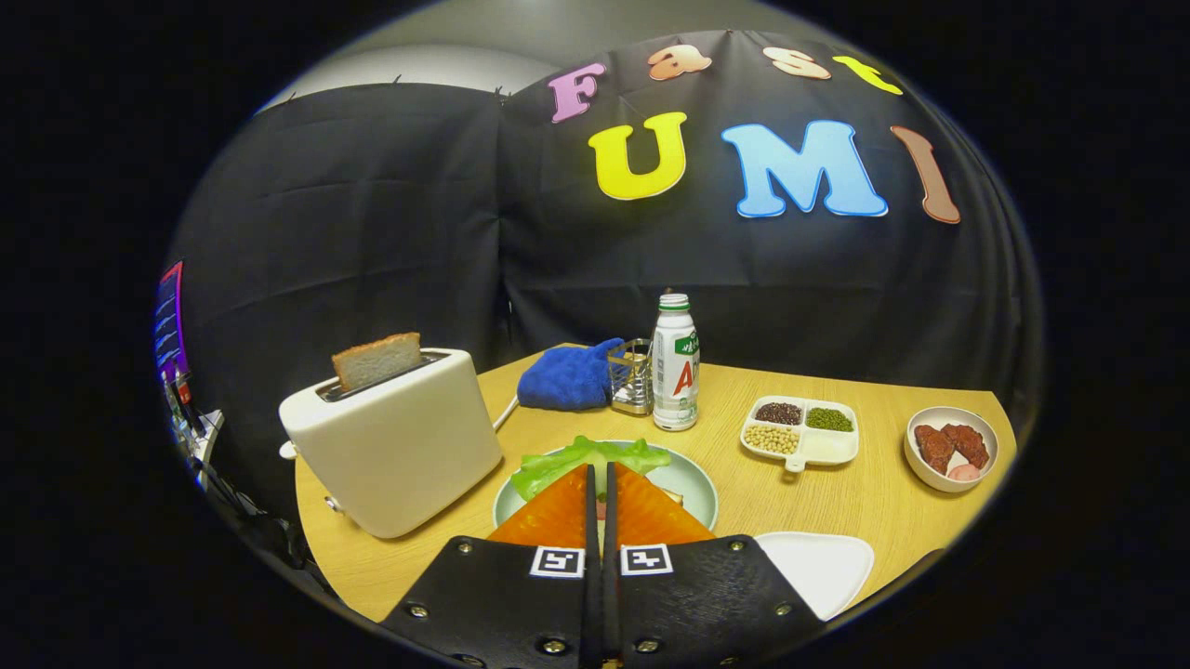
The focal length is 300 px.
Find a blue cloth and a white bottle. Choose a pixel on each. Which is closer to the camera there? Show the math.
Blue cloth: pixel (568, 376), depth ~ 50.6 cm
White bottle: pixel (677, 364), depth ~ 37.4 cm
Compare the depths: 37.4 < 50.6
Closer to the camera: white bottle
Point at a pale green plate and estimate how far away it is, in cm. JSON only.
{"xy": [698, 491], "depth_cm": 24.9}
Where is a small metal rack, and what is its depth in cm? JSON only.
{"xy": [633, 376], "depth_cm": 47.6}
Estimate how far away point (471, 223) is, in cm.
94.1
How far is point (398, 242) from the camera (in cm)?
74.5
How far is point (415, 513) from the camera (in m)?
0.211
